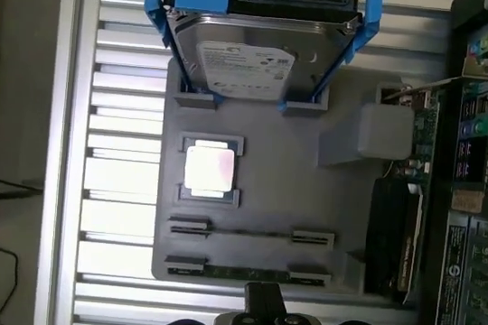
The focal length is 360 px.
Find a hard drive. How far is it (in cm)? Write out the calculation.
Location: (249, 54)
Opposite edges: (158, 29), (357, 50)
Size in pixels = sqrt((357 - 158)^2 + (50 - 29)^2) = 200 px
Physical size: about 11.1 cm
Depth = focal length * physical size / size in pixels = 360 * 11.1 / 200 = 20.0 cm
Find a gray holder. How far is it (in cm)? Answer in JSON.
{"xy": [255, 171], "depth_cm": 32.6}
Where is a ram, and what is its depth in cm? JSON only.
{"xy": [249, 273], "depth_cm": 32.2}
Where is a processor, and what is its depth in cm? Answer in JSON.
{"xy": [209, 167], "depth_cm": 31.3}
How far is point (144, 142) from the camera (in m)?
0.334
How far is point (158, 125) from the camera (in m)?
0.333
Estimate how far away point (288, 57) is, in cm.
21.6
